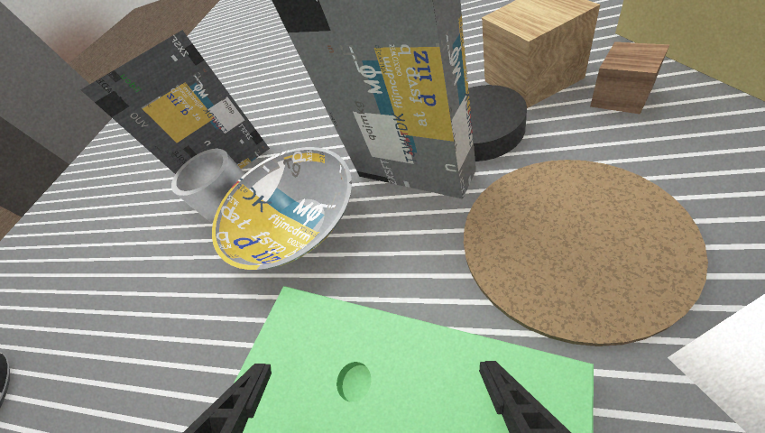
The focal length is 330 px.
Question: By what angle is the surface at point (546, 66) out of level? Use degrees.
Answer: 90 degrees

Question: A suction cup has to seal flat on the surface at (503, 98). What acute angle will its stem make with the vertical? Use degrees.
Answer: 0 degrees

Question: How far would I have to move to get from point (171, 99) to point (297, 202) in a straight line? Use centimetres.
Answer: 10.8 cm

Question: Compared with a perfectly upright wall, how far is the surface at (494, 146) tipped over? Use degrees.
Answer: 0 degrees

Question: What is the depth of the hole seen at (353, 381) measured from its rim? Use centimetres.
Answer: 0.7 cm

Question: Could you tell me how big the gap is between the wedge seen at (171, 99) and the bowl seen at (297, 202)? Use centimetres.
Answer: 4.9 cm

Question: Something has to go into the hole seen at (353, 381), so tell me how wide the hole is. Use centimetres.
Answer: 1.6 cm

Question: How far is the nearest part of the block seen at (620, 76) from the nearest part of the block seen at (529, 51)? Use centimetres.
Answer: 1.2 cm

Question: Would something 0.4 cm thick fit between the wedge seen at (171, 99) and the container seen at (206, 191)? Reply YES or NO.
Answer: YES

